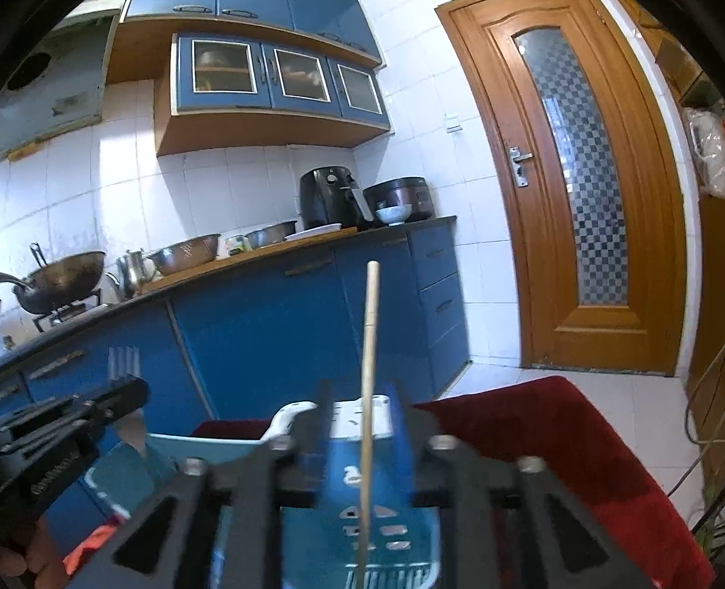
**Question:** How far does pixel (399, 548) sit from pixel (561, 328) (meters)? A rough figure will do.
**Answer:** 1.37 meters

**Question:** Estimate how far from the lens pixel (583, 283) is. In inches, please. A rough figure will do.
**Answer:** 41 inches

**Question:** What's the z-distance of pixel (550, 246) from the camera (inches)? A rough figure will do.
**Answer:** 43 inches

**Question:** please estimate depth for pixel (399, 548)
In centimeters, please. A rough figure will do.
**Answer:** 12 centimeters

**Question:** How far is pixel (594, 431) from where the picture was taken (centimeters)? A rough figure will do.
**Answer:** 21 centimeters

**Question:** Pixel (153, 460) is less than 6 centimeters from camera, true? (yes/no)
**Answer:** no

